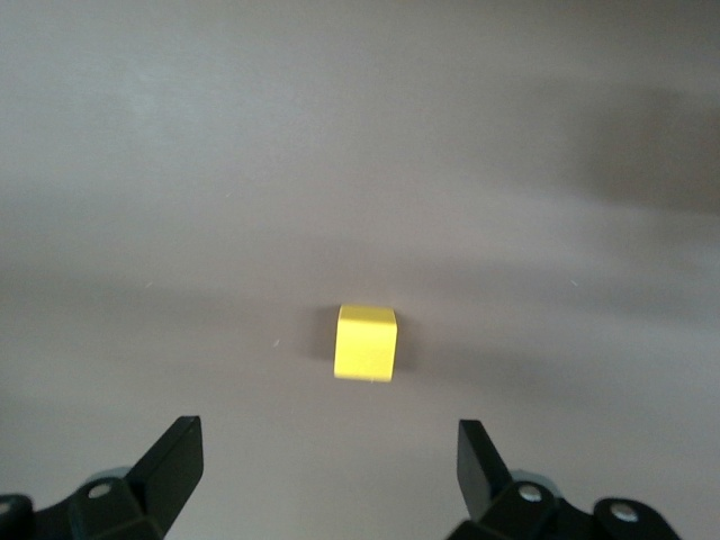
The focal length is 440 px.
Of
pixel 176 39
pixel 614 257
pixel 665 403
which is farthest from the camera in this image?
pixel 665 403

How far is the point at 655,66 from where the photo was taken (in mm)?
363

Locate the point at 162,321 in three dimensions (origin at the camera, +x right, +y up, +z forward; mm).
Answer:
(-190, -47, 411)

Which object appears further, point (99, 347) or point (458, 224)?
point (99, 347)

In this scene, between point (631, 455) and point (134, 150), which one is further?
point (631, 455)

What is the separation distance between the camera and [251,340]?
41.4 cm

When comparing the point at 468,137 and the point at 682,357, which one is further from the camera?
the point at 682,357

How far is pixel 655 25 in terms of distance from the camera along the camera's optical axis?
0.357 meters

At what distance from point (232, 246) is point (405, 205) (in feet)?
0.529

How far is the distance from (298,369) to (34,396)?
0.266 metres

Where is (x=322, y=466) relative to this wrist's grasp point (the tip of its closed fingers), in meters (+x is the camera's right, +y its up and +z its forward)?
(-0.030, -0.138, 0.276)

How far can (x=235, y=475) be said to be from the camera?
443 mm

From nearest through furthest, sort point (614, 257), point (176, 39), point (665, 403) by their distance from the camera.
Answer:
point (176, 39) → point (614, 257) → point (665, 403)

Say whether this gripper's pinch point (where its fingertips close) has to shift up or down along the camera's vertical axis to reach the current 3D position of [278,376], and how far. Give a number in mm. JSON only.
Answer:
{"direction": "down", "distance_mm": 42}

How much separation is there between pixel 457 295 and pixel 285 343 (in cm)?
16.8

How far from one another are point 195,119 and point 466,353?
32.4 cm

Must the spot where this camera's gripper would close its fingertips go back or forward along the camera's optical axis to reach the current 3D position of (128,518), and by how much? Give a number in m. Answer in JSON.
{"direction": "back", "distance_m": 0.067}

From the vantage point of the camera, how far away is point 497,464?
0.118 metres

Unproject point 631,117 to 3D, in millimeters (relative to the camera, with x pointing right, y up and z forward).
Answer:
(232, 133, 371)

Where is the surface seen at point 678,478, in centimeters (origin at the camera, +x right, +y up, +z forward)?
(32.1, -21.0, 43.9)

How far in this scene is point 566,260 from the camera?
1.302 feet

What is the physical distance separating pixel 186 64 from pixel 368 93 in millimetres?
156

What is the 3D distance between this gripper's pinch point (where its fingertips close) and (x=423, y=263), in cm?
25.3

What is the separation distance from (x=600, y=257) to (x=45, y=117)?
50.8cm

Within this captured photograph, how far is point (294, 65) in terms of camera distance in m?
0.365

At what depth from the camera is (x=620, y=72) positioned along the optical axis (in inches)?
14.34

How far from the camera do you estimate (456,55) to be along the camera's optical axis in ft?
1.191
